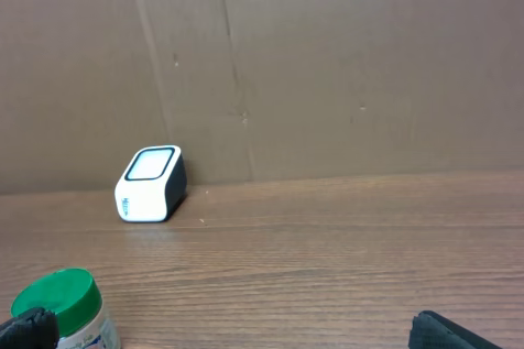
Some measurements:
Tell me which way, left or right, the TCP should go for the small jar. Compared with the jaws, the small jar is off to the left.
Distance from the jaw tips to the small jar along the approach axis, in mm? The gripper's remaining advance to be level with the small jar is 163 millimeters.
